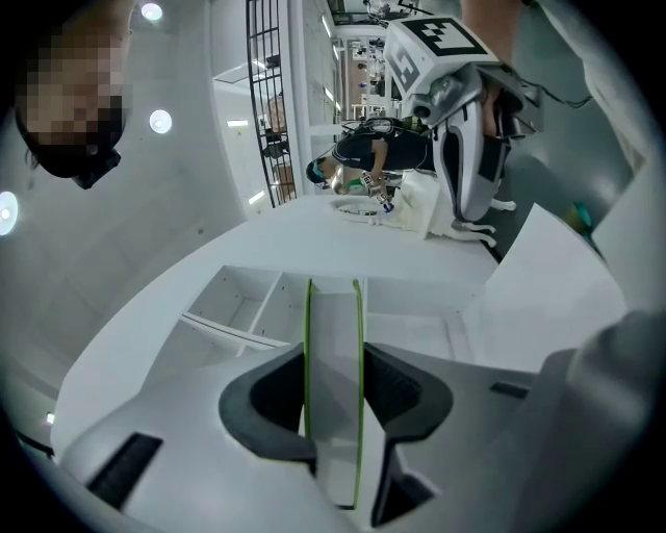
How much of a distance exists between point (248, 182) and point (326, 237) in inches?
193.00

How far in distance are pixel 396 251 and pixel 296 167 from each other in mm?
3827

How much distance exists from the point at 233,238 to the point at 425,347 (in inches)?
64.48

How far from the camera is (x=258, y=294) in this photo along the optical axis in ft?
2.403

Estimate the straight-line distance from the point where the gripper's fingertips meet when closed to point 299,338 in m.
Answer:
0.580

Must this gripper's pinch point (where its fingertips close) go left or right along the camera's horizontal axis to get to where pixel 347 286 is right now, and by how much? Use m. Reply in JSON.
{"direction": "right", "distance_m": 0.044}

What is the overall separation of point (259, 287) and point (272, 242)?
0.615 meters

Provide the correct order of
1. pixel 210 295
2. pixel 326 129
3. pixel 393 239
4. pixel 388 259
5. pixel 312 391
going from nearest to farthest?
pixel 312 391 → pixel 210 295 → pixel 388 259 → pixel 393 239 → pixel 326 129

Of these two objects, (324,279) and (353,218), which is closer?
(324,279)

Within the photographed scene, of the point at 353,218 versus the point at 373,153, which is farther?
the point at 353,218

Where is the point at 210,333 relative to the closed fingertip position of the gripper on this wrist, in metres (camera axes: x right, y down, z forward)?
(-0.409, 0.170, 0.304)

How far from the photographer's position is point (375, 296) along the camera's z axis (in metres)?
0.625

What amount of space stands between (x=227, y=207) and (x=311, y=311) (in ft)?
18.914

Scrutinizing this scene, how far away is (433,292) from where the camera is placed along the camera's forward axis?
1.846 feet

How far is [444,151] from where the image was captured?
0.381 ft

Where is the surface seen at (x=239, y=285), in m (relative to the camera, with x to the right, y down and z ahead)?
(-0.467, 0.102, 0.716)

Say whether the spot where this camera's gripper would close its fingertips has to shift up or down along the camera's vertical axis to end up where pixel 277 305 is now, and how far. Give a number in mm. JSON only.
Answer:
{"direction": "down", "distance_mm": 97}

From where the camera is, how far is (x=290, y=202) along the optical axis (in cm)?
202.3

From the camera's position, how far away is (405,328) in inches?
25.43

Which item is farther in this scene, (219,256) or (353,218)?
(353,218)

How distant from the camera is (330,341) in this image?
82 millimetres

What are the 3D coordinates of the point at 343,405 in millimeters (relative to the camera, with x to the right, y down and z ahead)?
(6, 75, 68)

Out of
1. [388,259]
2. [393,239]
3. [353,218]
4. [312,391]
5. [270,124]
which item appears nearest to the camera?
[312,391]

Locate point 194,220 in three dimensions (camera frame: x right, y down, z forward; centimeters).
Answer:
(-392.7, -128.2, 348.8)

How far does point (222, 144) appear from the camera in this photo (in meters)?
3.255

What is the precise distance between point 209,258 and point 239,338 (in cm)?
105.6

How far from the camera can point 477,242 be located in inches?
44.95
